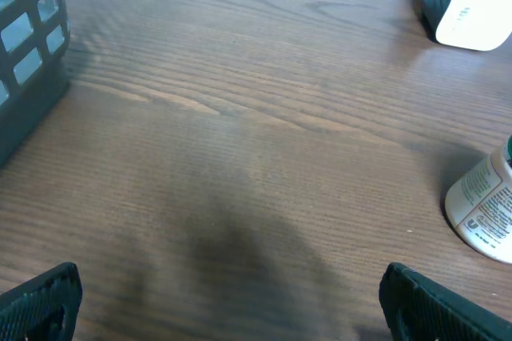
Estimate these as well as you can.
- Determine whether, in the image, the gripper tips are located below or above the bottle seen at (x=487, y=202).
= below
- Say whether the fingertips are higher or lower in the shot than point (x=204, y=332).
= higher
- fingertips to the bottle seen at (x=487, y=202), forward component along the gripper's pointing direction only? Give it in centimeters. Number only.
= 9.4
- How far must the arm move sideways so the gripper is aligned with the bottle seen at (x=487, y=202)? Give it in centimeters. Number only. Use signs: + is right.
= 16.3
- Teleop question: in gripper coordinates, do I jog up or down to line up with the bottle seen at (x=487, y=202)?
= down
